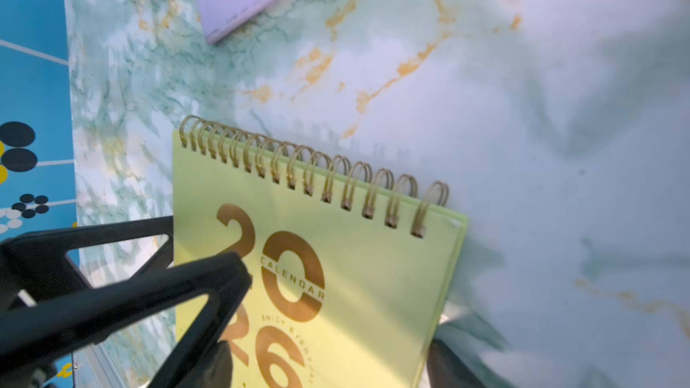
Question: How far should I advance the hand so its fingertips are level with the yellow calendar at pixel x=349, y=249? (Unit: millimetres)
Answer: around 22 millimeters

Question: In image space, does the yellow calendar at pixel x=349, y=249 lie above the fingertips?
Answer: yes

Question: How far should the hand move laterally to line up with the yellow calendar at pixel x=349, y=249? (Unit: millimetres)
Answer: 10 millimeters to the right

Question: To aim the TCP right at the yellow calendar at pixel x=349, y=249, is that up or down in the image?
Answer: up

